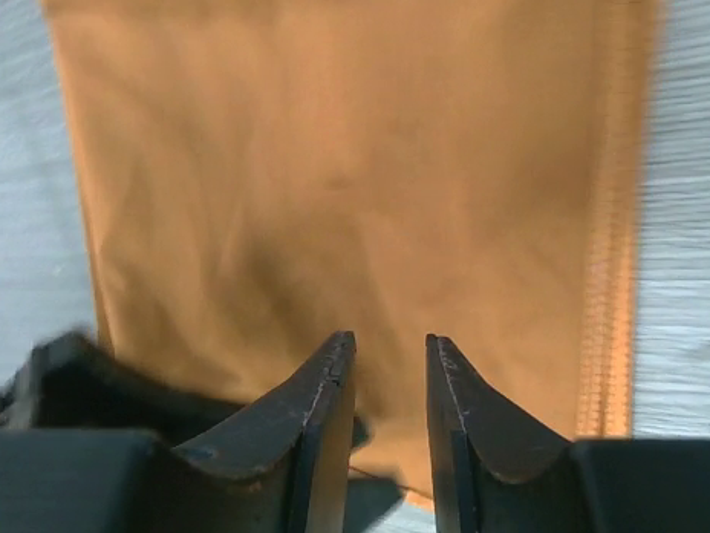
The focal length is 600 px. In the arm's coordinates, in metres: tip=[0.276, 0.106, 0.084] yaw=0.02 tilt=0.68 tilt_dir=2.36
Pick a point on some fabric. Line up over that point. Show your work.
Fabric: pixel (351, 118)
Going straight down, the gripper lands at: (492, 255)
Offset right in the picture ~ -0.055 m
Offset up in the picture ~ 0.042 m
Picture right, in the arm's axes = (cos(yaw), sin(yaw)) = (cos(0.02), sin(0.02)) = (1.000, 0.020)
Picture up, in the arm's axes = (-sin(yaw), cos(yaw)) = (-0.020, 1.000)
Move = offset right * picture right + offset up * picture up = -0.055 * (1.000, 0.020) + 0.042 * (-0.020, 1.000) = (-0.056, 0.041) m
Target = tip + move = (0.276, 0.106) + (-0.056, 0.041) = (0.220, 0.147) m
Length of the move = sqrt((-0.056)**2 + 0.041**2) = 0.069 m
Lined up already (within 0.02 m)? 0.069 >= 0.02, so no
